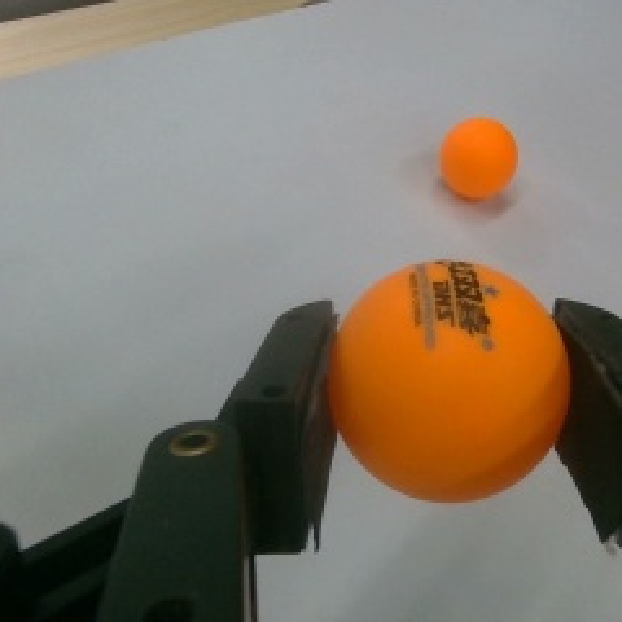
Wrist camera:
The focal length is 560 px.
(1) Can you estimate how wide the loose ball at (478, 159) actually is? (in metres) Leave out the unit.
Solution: 0.038
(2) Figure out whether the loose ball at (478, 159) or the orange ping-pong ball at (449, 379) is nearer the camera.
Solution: orange ping-pong ball
